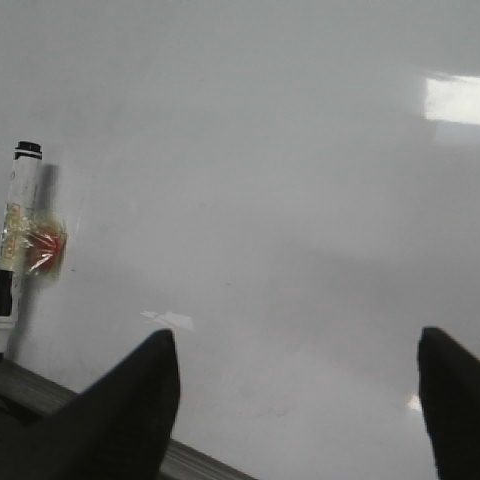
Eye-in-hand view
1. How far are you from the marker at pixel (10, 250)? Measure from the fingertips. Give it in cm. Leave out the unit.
28.1
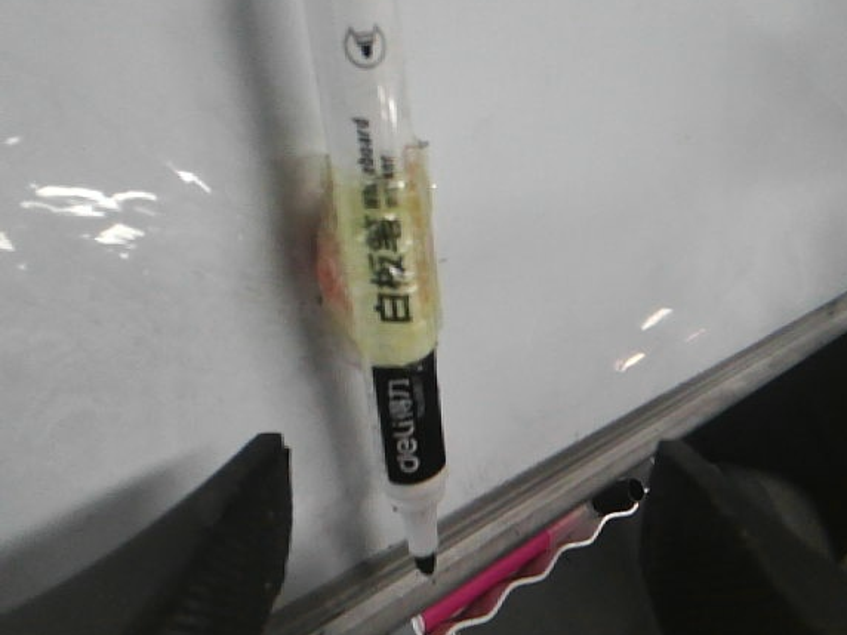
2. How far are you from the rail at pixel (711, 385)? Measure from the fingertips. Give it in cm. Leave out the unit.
18.9
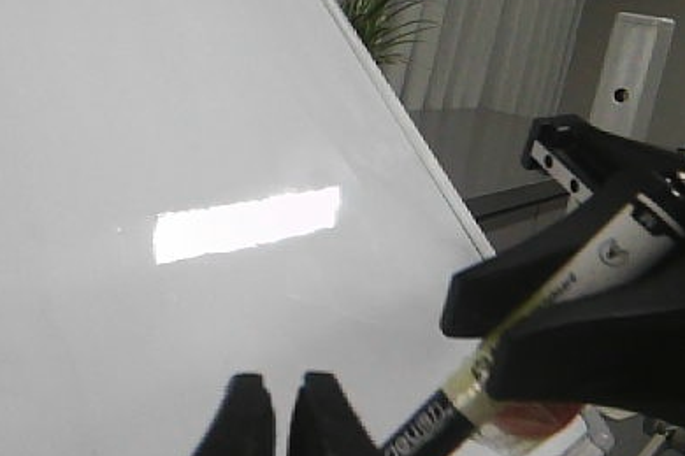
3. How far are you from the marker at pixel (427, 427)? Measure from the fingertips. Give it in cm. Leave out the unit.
12.0
